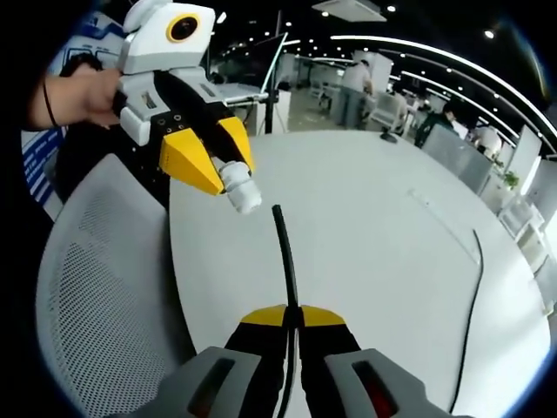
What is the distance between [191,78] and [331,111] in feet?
13.194

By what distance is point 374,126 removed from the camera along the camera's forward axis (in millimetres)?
2583

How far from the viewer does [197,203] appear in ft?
1.093

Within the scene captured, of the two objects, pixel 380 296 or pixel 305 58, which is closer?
pixel 380 296

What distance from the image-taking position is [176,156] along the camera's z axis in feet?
0.293

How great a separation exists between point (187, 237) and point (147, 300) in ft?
0.417

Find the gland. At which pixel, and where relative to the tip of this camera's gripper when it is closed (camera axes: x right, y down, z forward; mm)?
[242,189], offset (-30, -78, -18)

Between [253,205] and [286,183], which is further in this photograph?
[286,183]

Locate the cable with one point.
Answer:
[286,252]

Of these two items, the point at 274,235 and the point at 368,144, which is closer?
the point at 274,235

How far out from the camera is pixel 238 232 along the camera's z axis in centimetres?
29.1

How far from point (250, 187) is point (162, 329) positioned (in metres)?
0.222

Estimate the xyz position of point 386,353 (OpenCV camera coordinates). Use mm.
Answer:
(130, 178, 162)

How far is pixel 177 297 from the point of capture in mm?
214

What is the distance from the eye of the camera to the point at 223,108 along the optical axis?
12.3 cm

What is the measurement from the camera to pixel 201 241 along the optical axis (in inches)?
10.67

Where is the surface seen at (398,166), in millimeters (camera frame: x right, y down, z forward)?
(404, -180, 563)

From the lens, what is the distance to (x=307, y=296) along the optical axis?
8.84 inches

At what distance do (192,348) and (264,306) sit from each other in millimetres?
116
